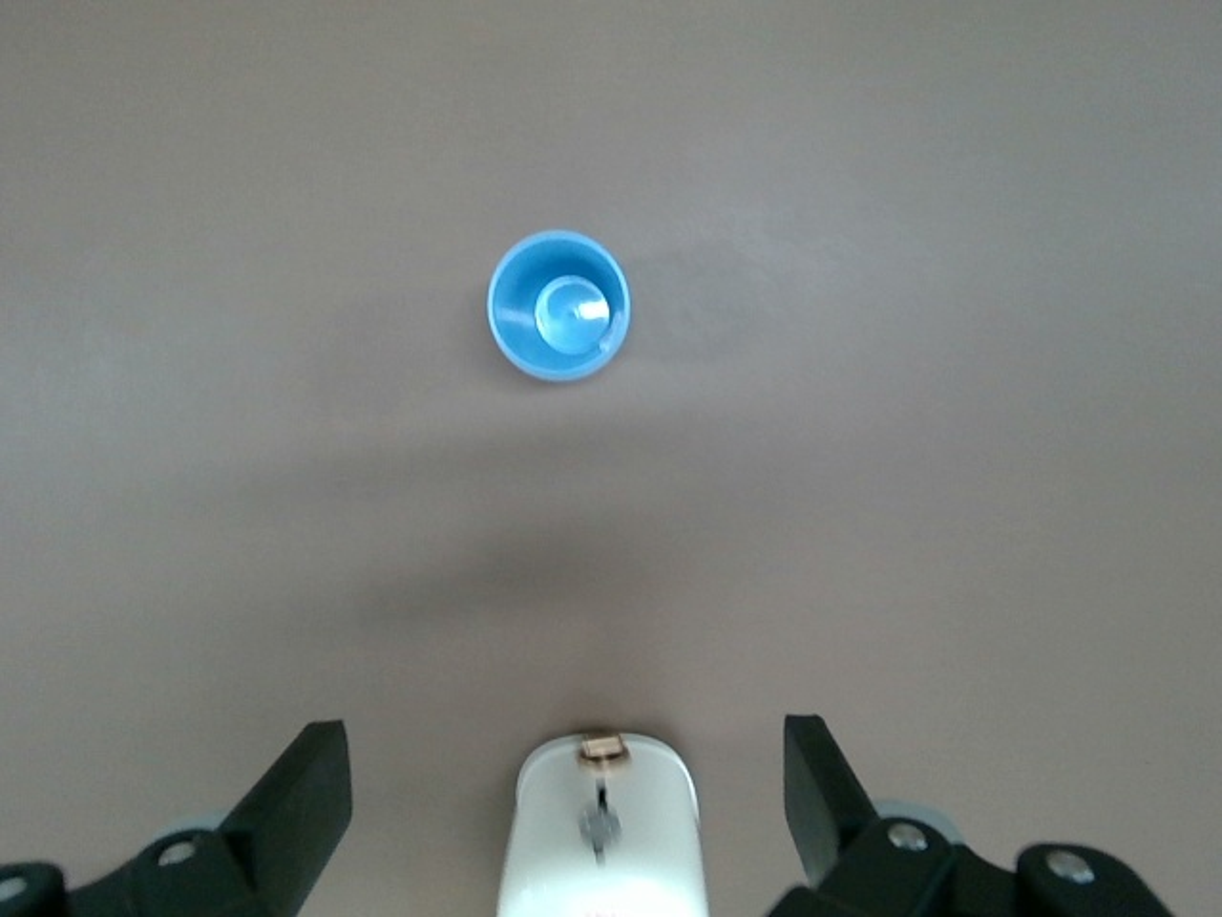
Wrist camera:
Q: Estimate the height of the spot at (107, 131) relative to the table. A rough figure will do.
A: It's 0.00 m up.
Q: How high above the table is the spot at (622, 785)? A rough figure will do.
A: It's 0.07 m up.
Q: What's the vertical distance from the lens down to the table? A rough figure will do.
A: The camera is at 0.54 m.
